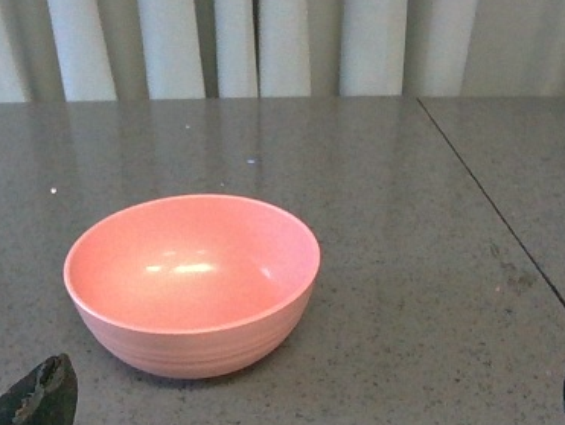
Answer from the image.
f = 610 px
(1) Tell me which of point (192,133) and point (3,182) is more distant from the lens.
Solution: point (192,133)
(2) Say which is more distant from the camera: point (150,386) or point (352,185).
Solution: point (352,185)
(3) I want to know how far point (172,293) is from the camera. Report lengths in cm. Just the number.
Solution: 37.1
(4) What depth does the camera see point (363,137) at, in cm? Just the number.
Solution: 61.3
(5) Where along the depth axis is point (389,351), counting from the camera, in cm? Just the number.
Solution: 33.4
